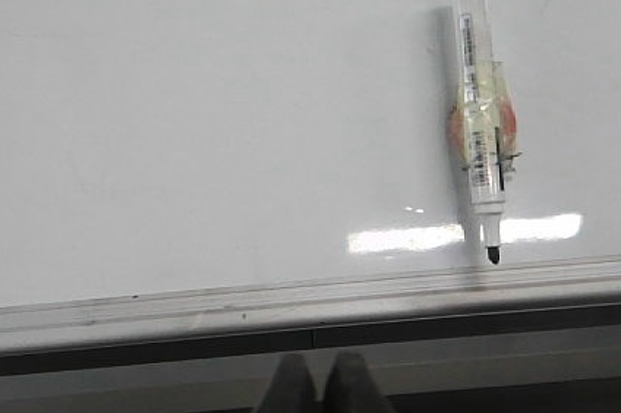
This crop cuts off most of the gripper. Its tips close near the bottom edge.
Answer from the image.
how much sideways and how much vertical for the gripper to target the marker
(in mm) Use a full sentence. The alignment correction needed for the marker in the gripper's frame is 72 millimeters to the right and 2 millimeters up.
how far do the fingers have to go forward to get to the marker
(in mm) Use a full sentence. Projected onto the approach axis, the distance from the fingertips to the marker comes to 204 millimeters.
